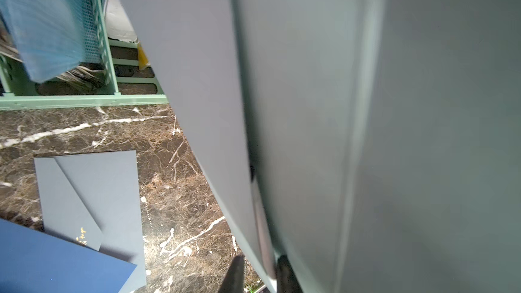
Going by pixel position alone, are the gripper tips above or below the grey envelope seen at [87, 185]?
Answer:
below
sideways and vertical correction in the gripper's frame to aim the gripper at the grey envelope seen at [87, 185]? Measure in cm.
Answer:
left by 24.5, down by 8.0
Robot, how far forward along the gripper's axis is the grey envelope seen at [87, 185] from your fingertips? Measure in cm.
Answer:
17.4
